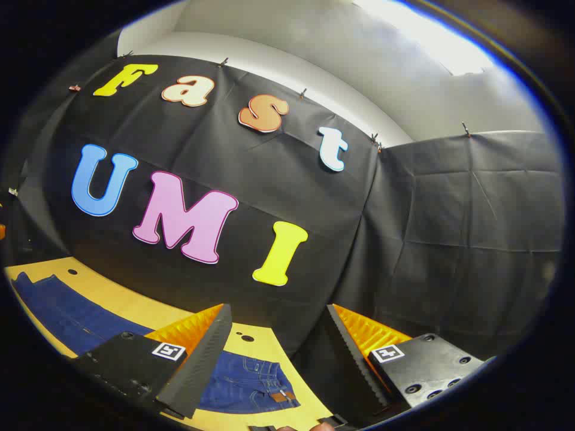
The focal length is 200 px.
<question>does the spot at x=264, y=178 exceed 600 millimetres in distance from the camera</question>
<answer>Yes</answer>
<question>How far is the spot at x=353, y=260 to the table located at x=133, y=305?</question>
<answer>1029 millimetres</answer>
<question>The table located at x=133, y=305 — depth?</question>
<answer>495 millimetres</answer>
<question>Can you see whether the spot at x=284, y=364 or the spot at x=147, y=205 is farther from the camera?</question>
<answer>The spot at x=147, y=205</answer>
<question>How far back from the lens is the spot at x=218, y=221?</question>
<answer>705 millimetres</answer>
